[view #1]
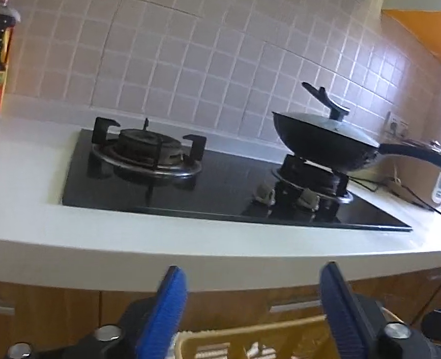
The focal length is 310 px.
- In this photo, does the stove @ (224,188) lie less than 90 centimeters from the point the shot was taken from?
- yes
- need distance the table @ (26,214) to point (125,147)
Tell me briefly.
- Roughly 27.9 centimeters.
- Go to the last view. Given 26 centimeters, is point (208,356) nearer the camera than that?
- yes
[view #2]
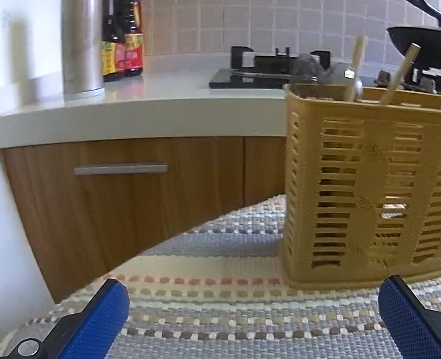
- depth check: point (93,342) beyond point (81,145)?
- no
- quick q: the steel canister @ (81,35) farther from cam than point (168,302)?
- yes
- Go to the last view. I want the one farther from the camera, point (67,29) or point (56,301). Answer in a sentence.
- Point (56,301) lies farther out.
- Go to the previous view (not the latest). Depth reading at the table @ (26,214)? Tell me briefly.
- 28.9 centimeters.
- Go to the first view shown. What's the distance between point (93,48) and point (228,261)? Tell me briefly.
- Around 66.7 centimeters.
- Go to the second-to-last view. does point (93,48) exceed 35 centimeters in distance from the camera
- yes
